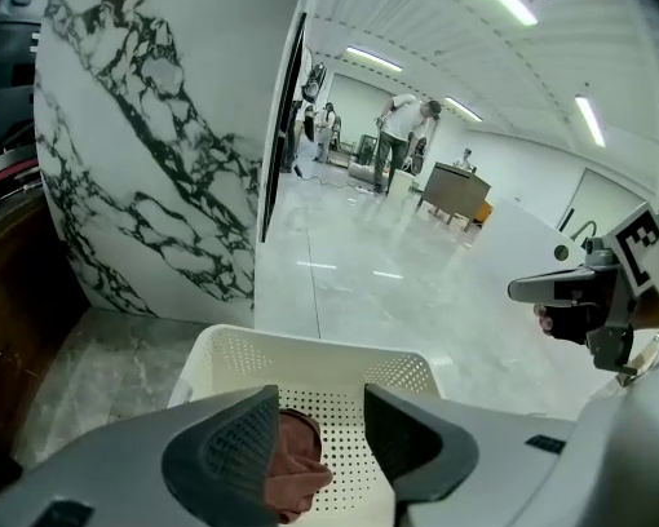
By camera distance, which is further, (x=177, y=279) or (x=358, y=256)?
(x=358, y=256)

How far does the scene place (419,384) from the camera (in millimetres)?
264

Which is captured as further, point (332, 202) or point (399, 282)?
point (332, 202)

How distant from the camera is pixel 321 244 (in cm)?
84.3

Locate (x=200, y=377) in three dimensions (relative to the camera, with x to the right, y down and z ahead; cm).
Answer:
(-16.6, 14.4, 19.5)

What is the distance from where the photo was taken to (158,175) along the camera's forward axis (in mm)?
209

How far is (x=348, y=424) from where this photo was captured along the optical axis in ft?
0.910

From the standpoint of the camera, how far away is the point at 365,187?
2.621m

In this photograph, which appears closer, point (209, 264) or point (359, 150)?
point (209, 264)

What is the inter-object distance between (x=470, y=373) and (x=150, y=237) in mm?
823

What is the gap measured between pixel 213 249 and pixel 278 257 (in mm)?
383

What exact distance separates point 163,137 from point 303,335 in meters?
0.440

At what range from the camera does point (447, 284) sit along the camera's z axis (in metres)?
0.884

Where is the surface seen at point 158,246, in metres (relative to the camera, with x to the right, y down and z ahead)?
(-0.283, -0.037, 0.262)

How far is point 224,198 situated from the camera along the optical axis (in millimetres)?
249

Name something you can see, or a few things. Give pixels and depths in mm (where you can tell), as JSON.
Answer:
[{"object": "basket", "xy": [291, 342], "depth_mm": 255}, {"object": "towel", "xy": [297, 468]}, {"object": "marble-clad column", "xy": [150, 150]}]

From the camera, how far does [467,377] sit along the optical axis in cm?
43.2

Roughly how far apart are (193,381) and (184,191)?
0.251 metres
